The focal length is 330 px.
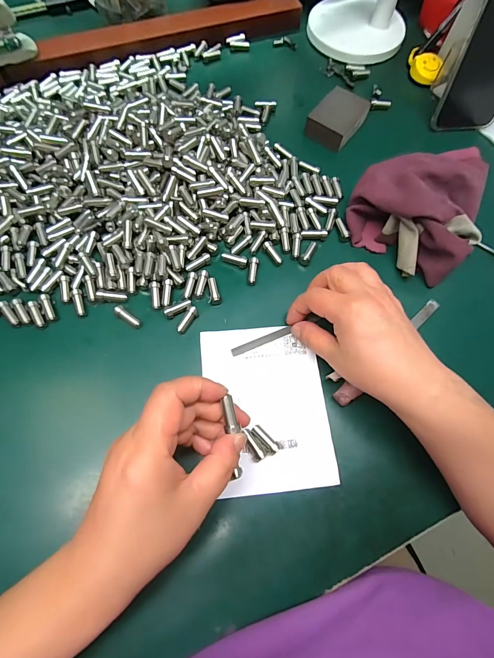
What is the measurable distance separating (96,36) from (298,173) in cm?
33.0

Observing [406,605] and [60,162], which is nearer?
[406,605]

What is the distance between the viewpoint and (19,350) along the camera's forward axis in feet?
0.994

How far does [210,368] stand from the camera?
29.6 cm

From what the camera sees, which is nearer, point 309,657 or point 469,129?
point 309,657

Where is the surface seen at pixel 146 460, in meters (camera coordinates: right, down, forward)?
(-0.054, 0.070, 0.177)

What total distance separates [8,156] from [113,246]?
160 millimetres

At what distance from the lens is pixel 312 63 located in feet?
1.482

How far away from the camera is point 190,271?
0.328m

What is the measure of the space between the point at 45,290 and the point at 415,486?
0.369 metres

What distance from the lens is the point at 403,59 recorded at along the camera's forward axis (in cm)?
45.5

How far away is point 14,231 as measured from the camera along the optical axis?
0.335 meters

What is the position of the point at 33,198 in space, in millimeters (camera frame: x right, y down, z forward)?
(-222, -136, 344)

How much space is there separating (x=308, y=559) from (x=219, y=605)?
0.235 feet

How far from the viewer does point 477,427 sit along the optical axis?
221 mm

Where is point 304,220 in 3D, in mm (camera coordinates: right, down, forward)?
(62, -116, 353)

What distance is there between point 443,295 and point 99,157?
1.348 feet

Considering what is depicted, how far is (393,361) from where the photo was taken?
0.769ft

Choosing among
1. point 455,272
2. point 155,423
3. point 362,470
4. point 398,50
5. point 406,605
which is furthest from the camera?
point 398,50

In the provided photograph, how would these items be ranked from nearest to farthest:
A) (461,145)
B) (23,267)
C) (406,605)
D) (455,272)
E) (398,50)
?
(406,605)
(23,267)
(455,272)
(461,145)
(398,50)

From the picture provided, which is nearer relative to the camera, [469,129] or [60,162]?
[60,162]

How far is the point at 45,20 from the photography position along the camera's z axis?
1.520 feet

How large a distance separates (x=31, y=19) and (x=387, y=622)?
2.521ft
